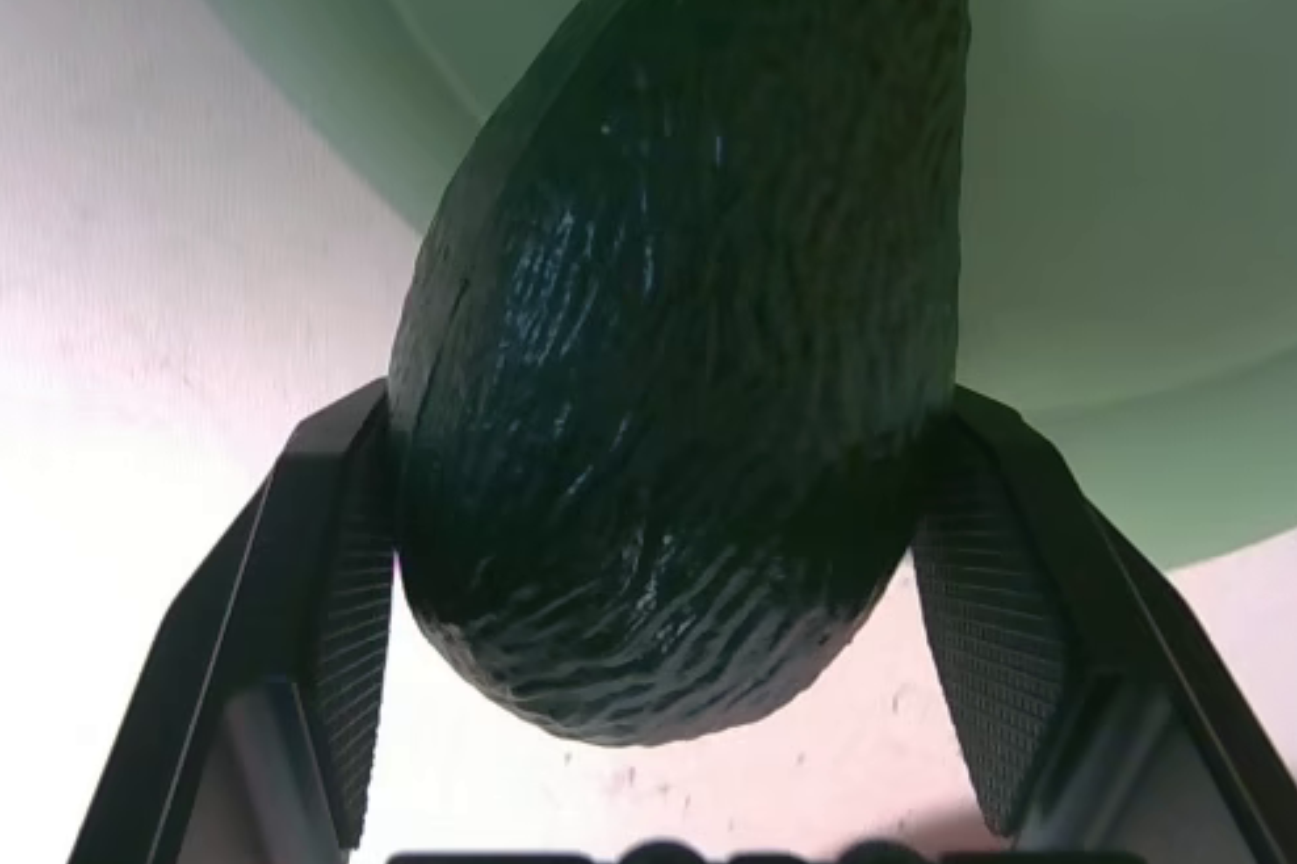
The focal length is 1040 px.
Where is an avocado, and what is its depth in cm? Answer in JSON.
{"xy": [670, 374], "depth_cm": 8.7}
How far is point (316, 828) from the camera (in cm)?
8.3
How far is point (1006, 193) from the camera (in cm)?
12.9
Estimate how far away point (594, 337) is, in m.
0.09
